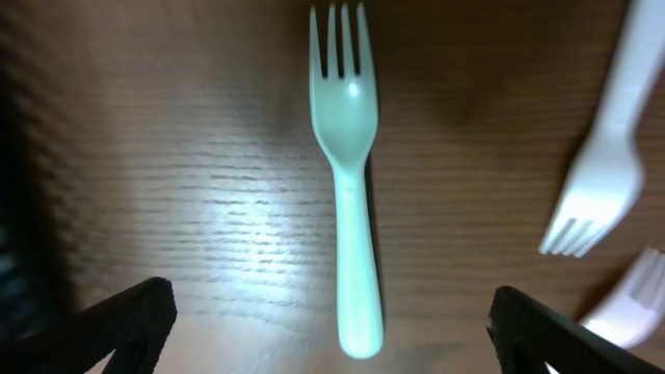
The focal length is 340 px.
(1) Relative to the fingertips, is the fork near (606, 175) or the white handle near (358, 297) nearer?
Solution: the white handle
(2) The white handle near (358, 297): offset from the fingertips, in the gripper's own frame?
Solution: right 0.5 inches, down 1.7 inches, forward 2.0 inches
